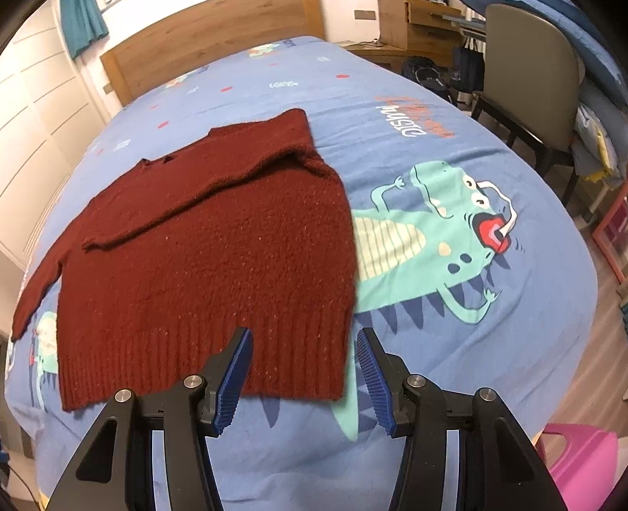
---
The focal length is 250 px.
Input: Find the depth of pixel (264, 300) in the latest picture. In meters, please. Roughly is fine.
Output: 0.23
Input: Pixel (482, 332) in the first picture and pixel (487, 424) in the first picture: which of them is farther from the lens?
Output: pixel (482, 332) in the first picture
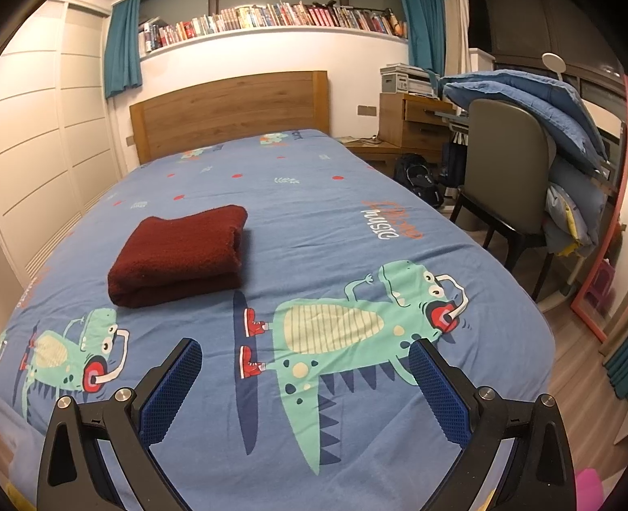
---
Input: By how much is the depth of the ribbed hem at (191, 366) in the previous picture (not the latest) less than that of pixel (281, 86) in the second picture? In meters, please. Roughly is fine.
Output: 1.38
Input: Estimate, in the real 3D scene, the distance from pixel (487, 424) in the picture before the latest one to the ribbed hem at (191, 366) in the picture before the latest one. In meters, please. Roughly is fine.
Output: 0.23
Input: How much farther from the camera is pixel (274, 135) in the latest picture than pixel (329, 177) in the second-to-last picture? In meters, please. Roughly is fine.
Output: 1.36
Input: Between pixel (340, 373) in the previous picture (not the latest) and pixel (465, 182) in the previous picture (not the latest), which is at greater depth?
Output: pixel (465, 182) in the previous picture (not the latest)
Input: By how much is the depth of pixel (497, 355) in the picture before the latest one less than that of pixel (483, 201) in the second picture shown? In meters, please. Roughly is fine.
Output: 0.69
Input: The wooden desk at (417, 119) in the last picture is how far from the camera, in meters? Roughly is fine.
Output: 1.52
